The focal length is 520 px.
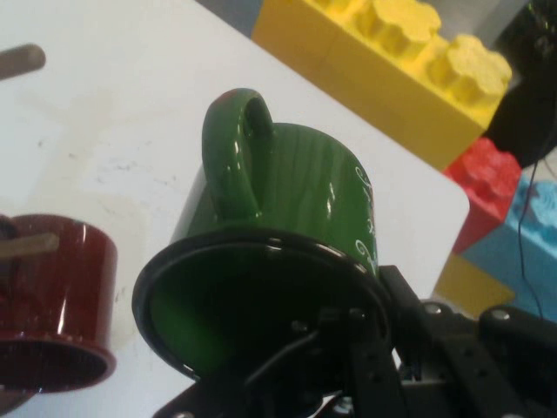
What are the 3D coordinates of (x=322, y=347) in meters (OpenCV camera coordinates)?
(0.011, 0.036, 0.137)

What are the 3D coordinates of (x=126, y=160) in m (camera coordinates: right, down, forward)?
(-0.152, -0.048, 0.528)

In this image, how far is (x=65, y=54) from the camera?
0.57 metres

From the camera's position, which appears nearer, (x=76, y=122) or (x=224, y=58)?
(x=76, y=122)

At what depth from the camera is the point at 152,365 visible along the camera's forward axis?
0.43 meters

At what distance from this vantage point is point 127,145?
0.54 metres

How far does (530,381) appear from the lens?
0.13 meters

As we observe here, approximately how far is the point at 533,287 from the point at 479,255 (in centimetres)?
13.0

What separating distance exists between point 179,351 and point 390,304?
0.08 m

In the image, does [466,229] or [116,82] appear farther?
[466,229]

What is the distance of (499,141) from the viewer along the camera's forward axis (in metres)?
1.32

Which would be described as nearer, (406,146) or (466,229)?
(406,146)

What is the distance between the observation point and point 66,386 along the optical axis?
14.36 inches

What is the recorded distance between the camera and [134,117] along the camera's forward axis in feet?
1.83

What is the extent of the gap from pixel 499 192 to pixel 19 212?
35.11 inches

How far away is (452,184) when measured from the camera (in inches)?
26.35

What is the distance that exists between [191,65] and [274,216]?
1.682 ft

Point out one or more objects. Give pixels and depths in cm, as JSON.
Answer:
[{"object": "green mug", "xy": [296, 192], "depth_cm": 16.4}, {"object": "red mug", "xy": [61, 297], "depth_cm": 31.4}, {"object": "wooden peg", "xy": [26, 246], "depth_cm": 27.2}]
